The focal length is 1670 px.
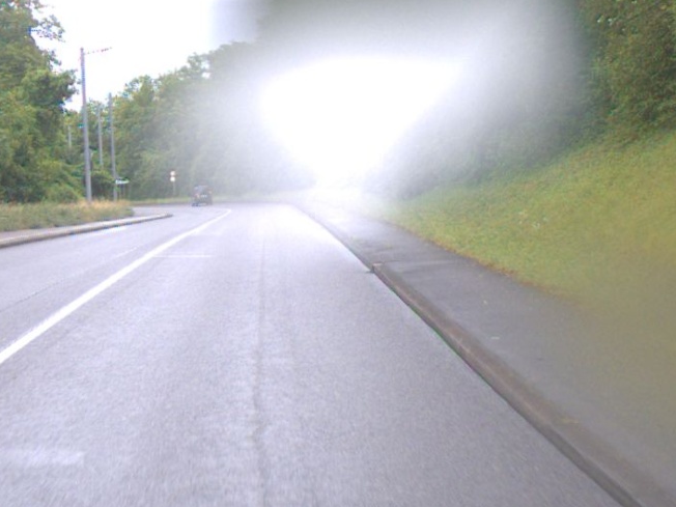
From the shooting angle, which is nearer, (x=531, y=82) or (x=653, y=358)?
(x=653, y=358)

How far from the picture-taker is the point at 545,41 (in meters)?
43.9

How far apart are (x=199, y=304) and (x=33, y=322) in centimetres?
256

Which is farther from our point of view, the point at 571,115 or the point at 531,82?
the point at 531,82

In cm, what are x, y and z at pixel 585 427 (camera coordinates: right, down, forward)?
(136, 91, 944)

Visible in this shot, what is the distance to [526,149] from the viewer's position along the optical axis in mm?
48260

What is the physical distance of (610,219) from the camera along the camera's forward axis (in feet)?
90.2

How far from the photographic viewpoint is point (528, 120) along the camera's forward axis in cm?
4602

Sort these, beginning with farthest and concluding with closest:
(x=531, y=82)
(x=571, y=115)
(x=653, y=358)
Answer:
1. (x=531, y=82)
2. (x=571, y=115)
3. (x=653, y=358)

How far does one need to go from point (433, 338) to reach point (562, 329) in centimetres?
157

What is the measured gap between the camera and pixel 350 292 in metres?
20.1

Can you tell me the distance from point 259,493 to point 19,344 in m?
6.75

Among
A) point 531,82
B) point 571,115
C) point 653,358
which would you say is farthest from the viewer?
point 531,82

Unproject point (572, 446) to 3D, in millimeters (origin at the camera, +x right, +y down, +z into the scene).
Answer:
(1260, 986, 9244)

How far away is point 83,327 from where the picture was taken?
15.9m

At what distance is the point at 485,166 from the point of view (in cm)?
5111

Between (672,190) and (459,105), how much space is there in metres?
27.0

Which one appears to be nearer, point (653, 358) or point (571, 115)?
point (653, 358)

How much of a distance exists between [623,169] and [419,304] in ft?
56.3

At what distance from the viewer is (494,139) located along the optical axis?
5023cm

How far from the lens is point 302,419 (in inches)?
404

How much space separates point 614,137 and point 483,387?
2993 centimetres

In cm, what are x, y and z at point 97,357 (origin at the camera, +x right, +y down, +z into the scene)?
(-193, 80, 1341)
